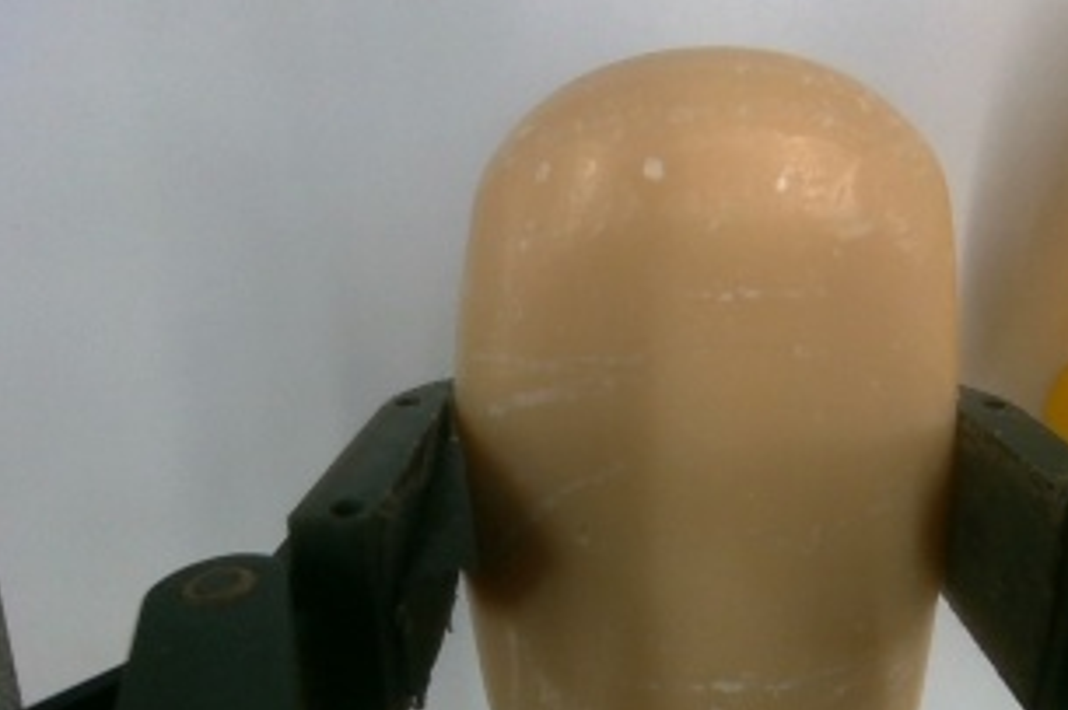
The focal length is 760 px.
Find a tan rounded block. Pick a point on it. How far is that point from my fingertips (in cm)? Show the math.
Where the fingertips would meet: pixel (682, 425), depth ~ 11.2 cm
Tan rounded block: pixel (709, 389), depth ~ 7.6 cm
Forward = object depth - fingertip depth = 7.6 - 11.2 = -3.6 cm
Right of the fingertips ~ 0.0 cm
Down from the fingertips ~ -0.6 cm
Straight-line distance = sqrt(forward**2 + right**2 + down**2) = sqrt((-3.6)**2 + 0.0**2 + (-0.6)**2) = 3.6 cm
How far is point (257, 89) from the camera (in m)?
0.152
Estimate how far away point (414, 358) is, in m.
0.171
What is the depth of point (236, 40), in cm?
14.9
